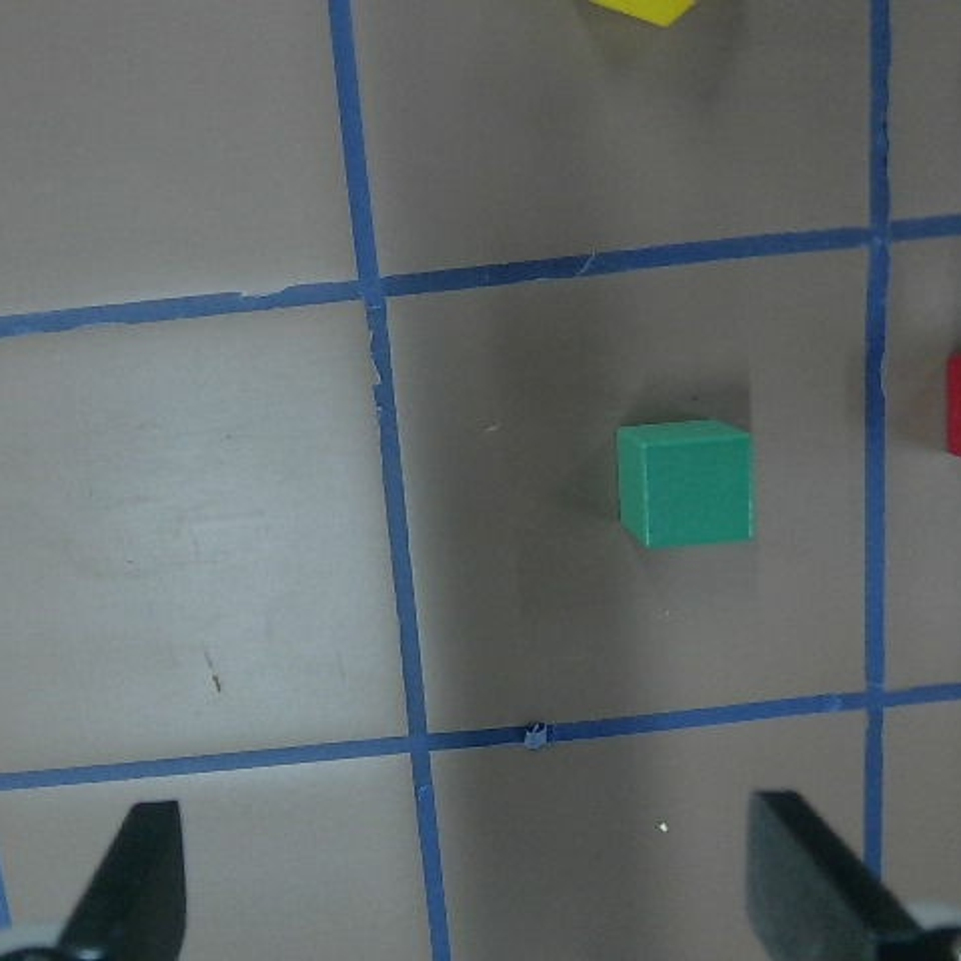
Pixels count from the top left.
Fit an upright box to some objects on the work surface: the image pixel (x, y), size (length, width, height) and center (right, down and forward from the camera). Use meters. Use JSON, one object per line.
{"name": "green cube", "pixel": [681, 483], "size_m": [0.053, 0.052, 0.052], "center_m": [0.091, -0.002, 0.450]}

